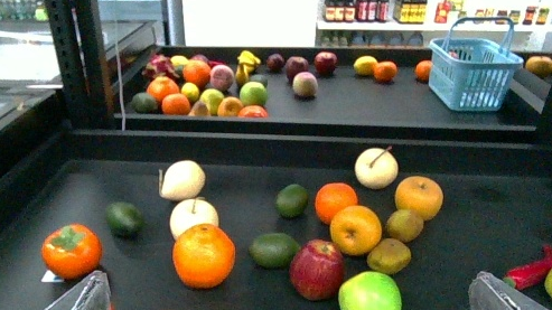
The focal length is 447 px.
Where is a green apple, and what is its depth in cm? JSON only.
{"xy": [369, 302], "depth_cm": 58.6}
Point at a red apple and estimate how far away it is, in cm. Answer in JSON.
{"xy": [317, 269], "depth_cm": 64.5}
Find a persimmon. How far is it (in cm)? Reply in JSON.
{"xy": [72, 250], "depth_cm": 68.1}
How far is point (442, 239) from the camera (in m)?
0.806
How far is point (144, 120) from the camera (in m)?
1.133
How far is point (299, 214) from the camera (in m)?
0.866
